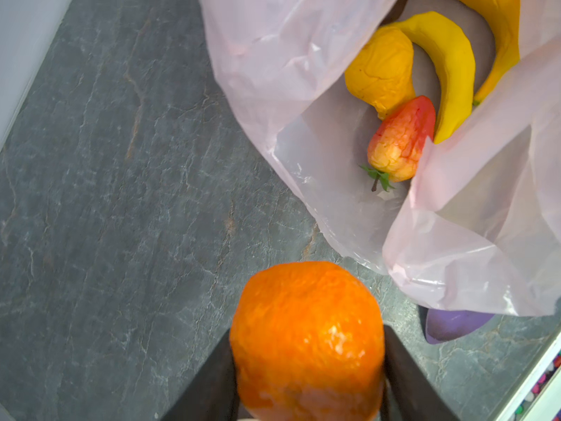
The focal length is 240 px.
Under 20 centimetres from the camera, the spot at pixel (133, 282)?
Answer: No
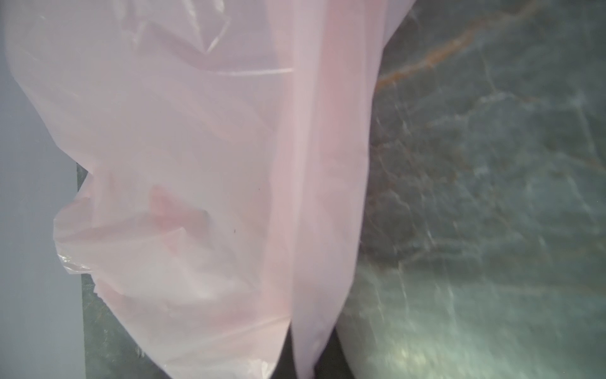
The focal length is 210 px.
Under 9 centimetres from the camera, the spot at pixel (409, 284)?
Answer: No
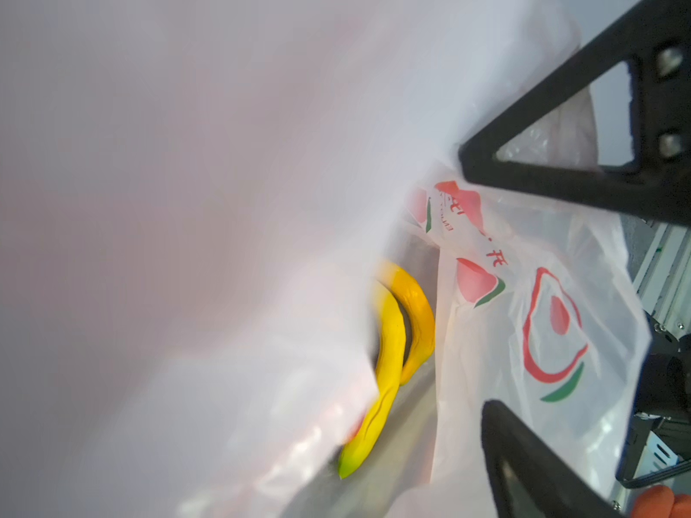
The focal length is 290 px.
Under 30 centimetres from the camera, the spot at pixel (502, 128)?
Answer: Yes
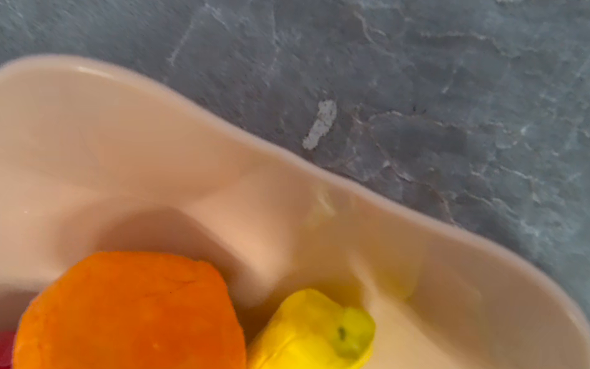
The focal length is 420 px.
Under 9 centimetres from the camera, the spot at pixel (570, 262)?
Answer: No
